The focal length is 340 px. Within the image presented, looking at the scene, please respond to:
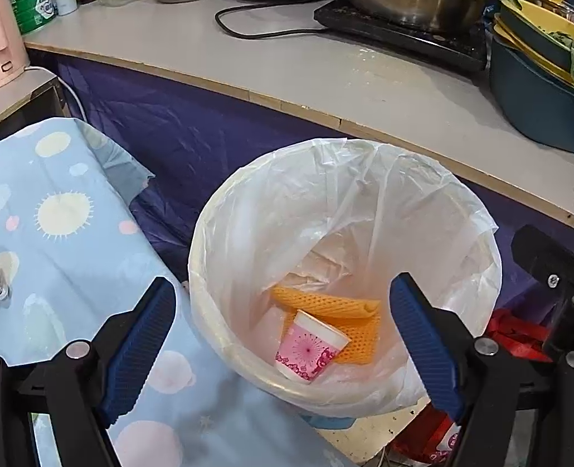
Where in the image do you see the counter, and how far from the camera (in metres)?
(307, 75), 0.399 metres

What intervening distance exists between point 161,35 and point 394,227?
48.5 centimetres

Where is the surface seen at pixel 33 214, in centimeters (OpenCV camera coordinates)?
(-26.3, -1.0, 28.5)

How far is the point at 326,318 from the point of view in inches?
16.96

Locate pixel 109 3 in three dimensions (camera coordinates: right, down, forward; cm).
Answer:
(-44.8, -55.5, 62.4)

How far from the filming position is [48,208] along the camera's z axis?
0.293m

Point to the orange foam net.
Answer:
(335, 314)

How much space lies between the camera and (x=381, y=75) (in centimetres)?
40.7

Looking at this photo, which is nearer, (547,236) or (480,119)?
(547,236)

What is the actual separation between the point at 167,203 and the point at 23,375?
32.24 inches

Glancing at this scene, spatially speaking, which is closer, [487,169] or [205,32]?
[487,169]

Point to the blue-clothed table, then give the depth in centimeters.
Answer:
(57, 186), 31.4 centimeters

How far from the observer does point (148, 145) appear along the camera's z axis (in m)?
0.693

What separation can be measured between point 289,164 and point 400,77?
22.1 centimetres

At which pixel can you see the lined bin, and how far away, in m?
(224, 214), 0.296 m

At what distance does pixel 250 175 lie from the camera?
30.7 cm

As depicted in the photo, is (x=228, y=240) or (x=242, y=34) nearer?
(x=228, y=240)

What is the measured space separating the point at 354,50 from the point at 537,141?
297 mm

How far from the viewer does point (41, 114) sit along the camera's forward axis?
54.8 cm

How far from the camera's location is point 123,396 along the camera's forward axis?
7.3cm

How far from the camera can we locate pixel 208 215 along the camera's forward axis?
27.5 cm
